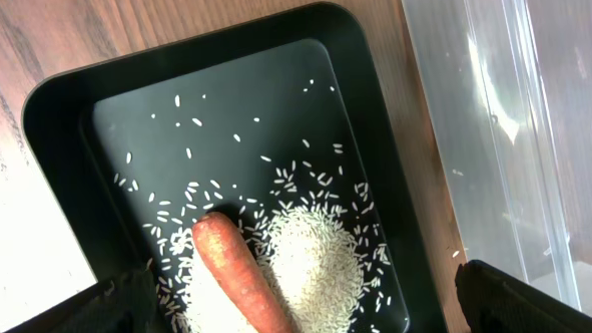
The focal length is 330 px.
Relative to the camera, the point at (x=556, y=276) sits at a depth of 17 cm.
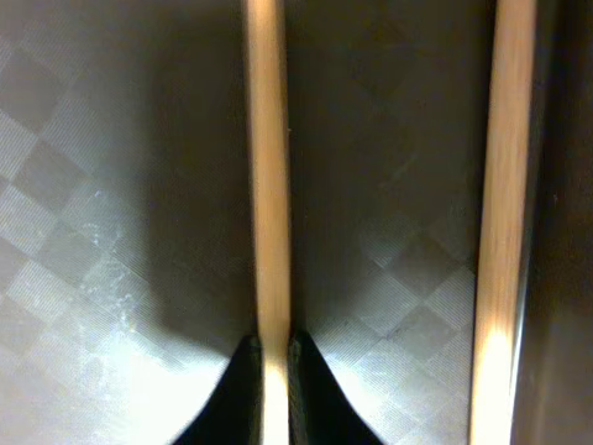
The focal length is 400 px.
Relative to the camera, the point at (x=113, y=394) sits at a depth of 10 cm.
